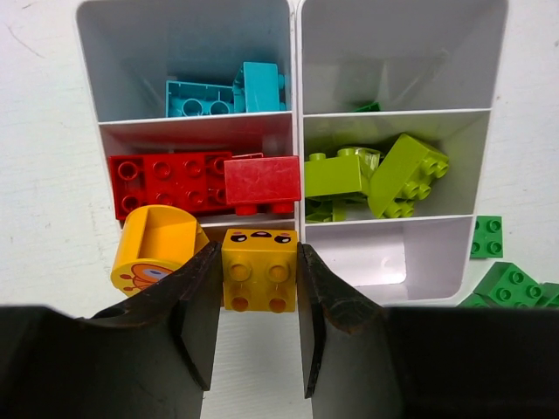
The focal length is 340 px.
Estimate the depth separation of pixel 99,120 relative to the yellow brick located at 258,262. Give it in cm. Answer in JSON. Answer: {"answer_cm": 2.3}
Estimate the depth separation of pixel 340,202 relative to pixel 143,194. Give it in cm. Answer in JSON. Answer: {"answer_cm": 5.2}
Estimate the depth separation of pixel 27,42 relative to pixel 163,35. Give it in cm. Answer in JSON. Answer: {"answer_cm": 11.4}
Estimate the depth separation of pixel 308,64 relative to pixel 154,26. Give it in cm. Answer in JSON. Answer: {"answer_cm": 3.5}
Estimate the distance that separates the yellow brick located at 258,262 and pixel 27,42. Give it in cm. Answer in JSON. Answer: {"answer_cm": 29.5}
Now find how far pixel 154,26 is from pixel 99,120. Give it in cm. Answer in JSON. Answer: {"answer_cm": 5.2}
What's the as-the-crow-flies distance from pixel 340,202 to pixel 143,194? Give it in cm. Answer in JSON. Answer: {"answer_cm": 12.2}
